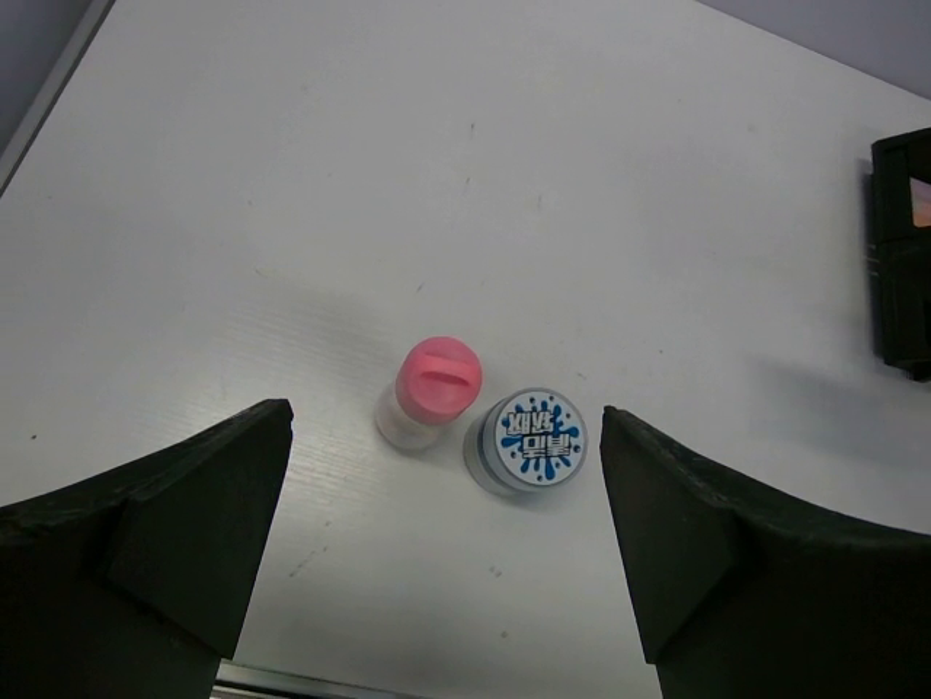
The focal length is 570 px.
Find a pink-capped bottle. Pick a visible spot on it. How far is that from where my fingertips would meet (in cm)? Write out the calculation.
Where the fingertips would meet: pixel (442, 418), depth ≈ 14.9 cm
Pink-capped bottle: pixel (438, 385), depth ≈ 28.5 cm
Forward = object depth - fingertip depth = 28.5 - 14.9 = 13.6 cm
Right of the fingertips ≈ -0.7 cm
Down from the fingertips ≈ -0.1 cm
Straight-line distance = √(forward² + right² + down²) = √(13.6² + (-0.7)² + (-0.1)²) = 13.6 cm
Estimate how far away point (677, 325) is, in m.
0.482
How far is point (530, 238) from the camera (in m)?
0.471
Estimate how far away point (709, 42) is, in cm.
59.8
